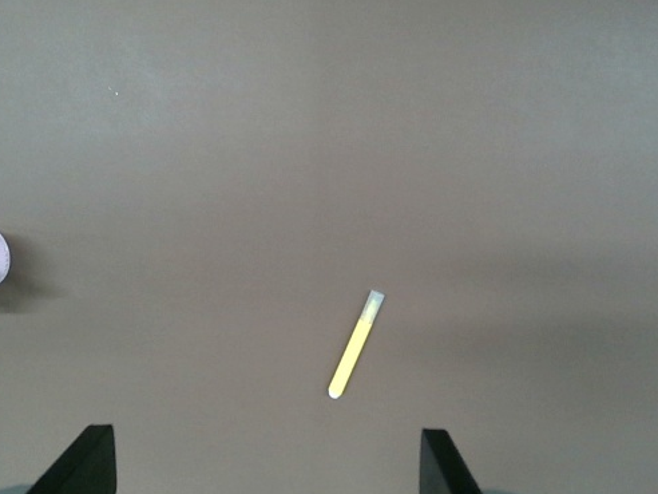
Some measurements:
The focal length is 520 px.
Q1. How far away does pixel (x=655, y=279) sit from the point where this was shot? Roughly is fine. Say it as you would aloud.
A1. fifty-six centimetres

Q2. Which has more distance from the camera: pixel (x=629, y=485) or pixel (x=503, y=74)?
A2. pixel (x=629, y=485)

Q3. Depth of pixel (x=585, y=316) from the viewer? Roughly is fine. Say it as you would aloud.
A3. fifty-seven centimetres

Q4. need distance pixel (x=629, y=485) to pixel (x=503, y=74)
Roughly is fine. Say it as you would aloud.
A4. forty-nine centimetres

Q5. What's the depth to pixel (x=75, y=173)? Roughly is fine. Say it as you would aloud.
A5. fifty-six centimetres

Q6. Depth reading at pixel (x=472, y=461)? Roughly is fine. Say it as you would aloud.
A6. sixty-one centimetres

